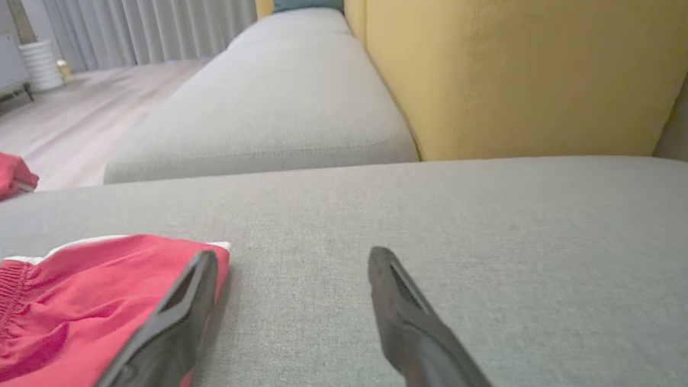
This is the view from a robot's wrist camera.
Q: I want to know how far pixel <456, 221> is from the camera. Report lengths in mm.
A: about 328 millimetres
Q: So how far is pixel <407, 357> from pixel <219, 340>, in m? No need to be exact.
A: about 0.18 metres
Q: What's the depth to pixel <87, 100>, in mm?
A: about 2420 millimetres
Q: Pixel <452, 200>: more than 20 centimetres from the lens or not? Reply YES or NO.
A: YES
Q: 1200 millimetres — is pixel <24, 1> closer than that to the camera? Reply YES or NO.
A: NO
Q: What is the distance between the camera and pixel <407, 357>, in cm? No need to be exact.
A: about 8 centimetres
